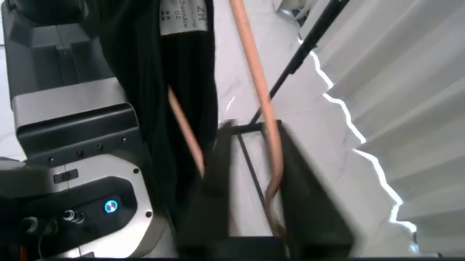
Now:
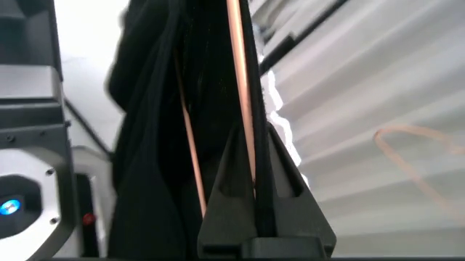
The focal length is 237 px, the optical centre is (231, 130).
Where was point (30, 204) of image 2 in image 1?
[126, 201]
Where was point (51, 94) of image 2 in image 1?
[123, 101]
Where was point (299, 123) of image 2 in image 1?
[356, 100]
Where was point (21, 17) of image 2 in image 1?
[87, 40]
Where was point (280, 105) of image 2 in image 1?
[330, 85]
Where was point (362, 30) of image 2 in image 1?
out of view
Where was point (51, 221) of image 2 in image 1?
[147, 214]
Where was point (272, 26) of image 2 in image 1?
[305, 6]
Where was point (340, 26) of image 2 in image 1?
out of view
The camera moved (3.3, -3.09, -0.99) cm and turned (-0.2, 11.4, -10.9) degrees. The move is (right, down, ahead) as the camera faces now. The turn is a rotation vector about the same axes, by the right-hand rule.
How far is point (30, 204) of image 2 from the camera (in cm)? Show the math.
In image 1: (126, 201)
Lens distortion: small
With the camera's turn undone = (126, 201) rotated by (0.2, -11.4, 10.9) degrees = (50, 180)
Parallax in y = 180 − 204 = -24 px
Pixels from centre = 180 − 130 = 50 px
Depth = (focal length × move down − pixels from centre × move ahead) / parallax = (237 × (-3.09) − 50 × (-0.99)) / (-24) = (-732.33 − (-49.5)) / (-24) = -682.83 / (-24) = 28.5 cm
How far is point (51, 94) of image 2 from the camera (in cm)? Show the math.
In image 1: (123, 101)
Lens distortion: small
With the camera's turn undone = (123, 101) rotated by (0.2, -11.4, 10.9) degrees = (69, 69)
Parallax in y = 69 − 94 = -25 px
Pixels from centre = 69 − 130 = -61 px
Depth = (focal length × move down − pixels from centre × move ahead) / parallax = (237 × (-3.09) − (-61) × (-0.99)) / (-25) = (-732.33 − 60.39) / (-25) = -792.72 / (-25) = 31.7 cm
